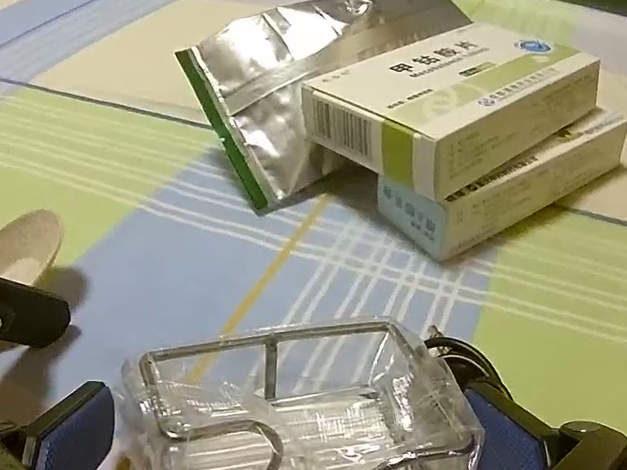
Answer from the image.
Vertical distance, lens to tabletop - 16 cm
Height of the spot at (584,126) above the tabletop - 3 cm
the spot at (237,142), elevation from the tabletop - 2 cm
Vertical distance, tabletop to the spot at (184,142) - 0 cm
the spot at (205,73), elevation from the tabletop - 4 cm
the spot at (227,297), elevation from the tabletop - 0 cm
